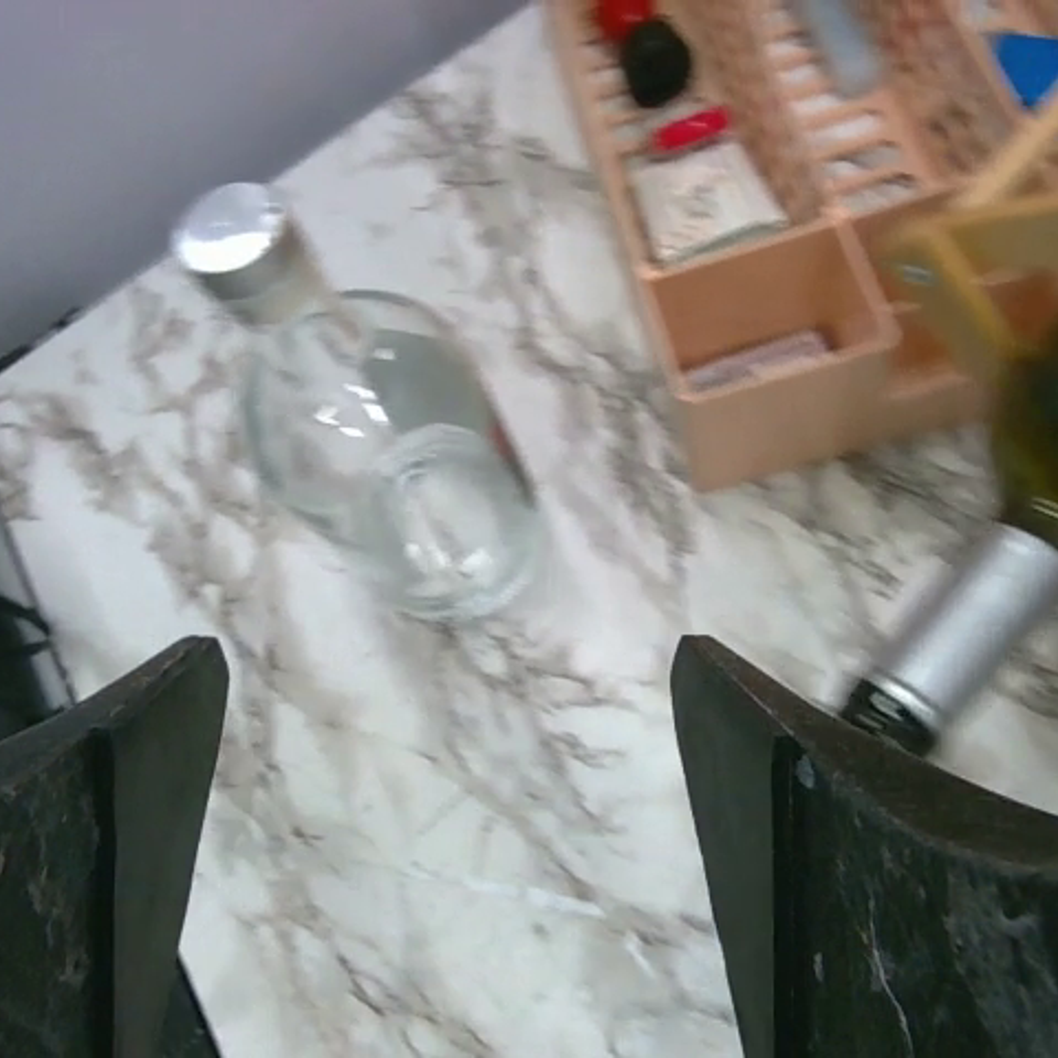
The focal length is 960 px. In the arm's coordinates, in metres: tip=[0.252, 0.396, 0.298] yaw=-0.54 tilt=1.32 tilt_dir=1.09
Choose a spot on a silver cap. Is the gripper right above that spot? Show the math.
Silver cap: at (236, 243)
Spot straight below the gripper: (637, 860)
Gap right in the image ≈ -0.076 m
Gap up in the image ≈ 0.139 m
Image right, in the arm's axes = (cos(yaw), sin(yaw)) = (cos(-0.54), sin(-0.54)) = (0.858, -0.514)
Image up, in the arm's axes = (-sin(yaw), cos(yaw)) = (0.514, 0.858)
Move = gap right × image right + gap up × image up = -0.076 × (0.858, -0.514) + 0.139 × (0.514, 0.858) = (0.006, 0.158) m
Target = tip + move = (0.252, 0.396) + (0.006, 0.158) = (0.258, 0.554) m
Length of the move = √(0.006² + 0.158²) = 0.158 m
Lined up (within 0.02 m)? 0.158 ≥ 0.02, so no
